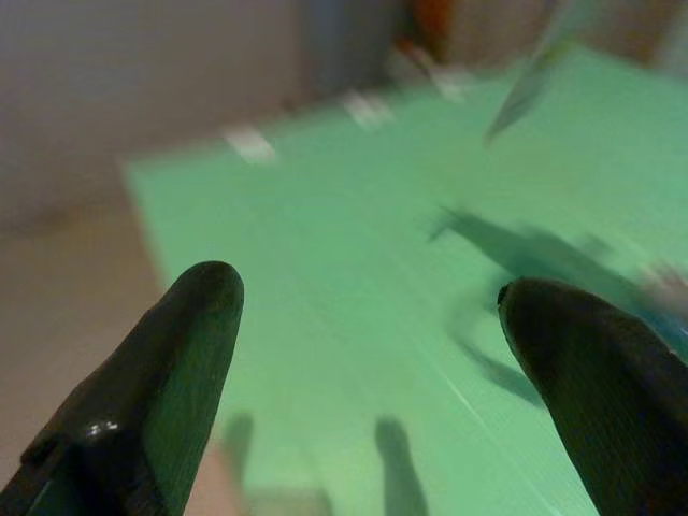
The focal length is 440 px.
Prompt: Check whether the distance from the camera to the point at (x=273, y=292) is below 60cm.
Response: yes

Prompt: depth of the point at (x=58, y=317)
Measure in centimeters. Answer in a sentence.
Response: Relative to the camera, the point at (x=58, y=317) sits at a depth of 85.7cm.

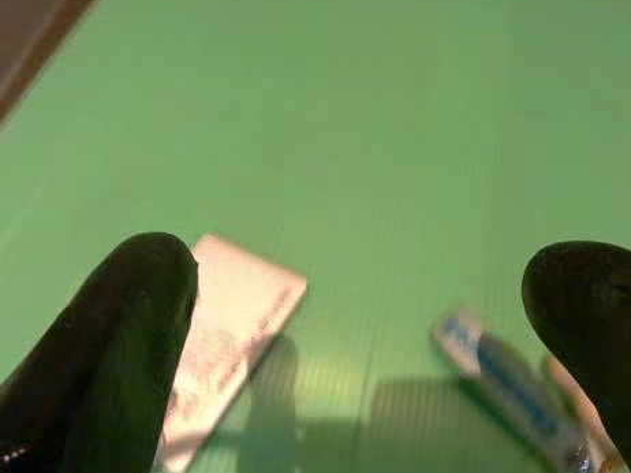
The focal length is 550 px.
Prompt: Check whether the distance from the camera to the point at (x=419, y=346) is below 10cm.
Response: no

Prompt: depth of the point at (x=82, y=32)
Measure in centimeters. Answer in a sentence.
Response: Relative to the camera, the point at (x=82, y=32) sits at a depth of 30.4cm.

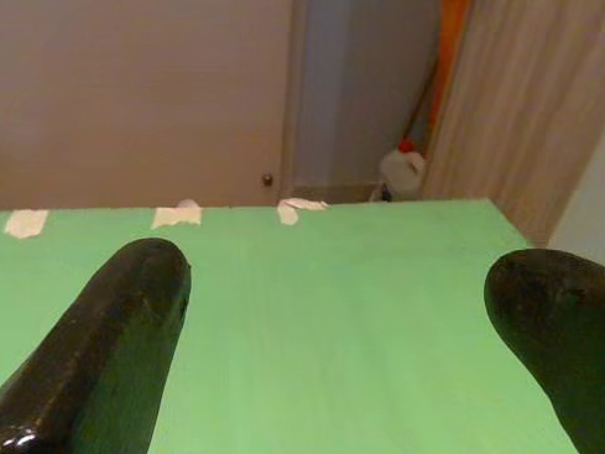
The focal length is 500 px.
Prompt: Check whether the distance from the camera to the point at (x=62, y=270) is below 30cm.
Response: no

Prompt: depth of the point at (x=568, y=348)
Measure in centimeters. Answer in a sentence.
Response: Relative to the camera, the point at (x=568, y=348) sits at a depth of 8.0cm.

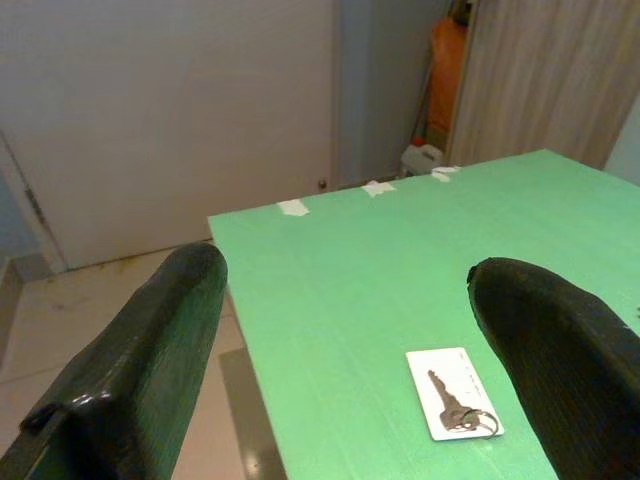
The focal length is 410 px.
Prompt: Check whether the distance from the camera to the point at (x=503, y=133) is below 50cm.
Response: no

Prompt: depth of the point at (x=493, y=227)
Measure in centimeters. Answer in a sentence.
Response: Relative to the camera, the point at (x=493, y=227) sits at a depth of 52.0cm.

